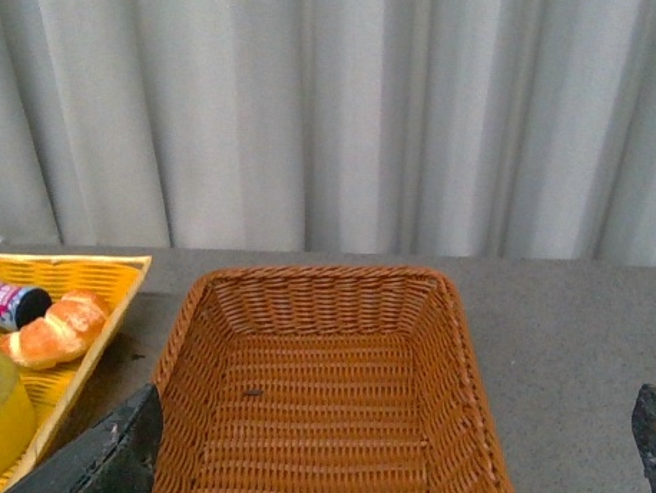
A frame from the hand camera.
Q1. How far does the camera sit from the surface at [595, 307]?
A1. 0.628 m

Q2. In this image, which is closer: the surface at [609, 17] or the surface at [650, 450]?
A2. the surface at [650, 450]

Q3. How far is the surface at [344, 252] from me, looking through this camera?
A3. 0.753 m

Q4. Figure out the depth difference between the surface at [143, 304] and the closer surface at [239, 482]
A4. 0.233 m

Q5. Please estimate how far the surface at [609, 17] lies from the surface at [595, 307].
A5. 0.306 m

